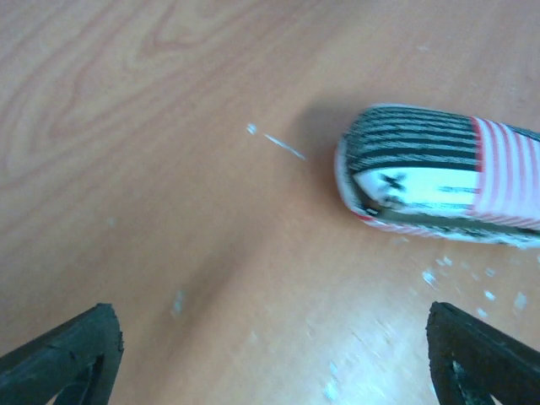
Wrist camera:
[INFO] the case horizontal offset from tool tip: Right by 7.1cm.
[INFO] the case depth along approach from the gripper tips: 6.1cm.
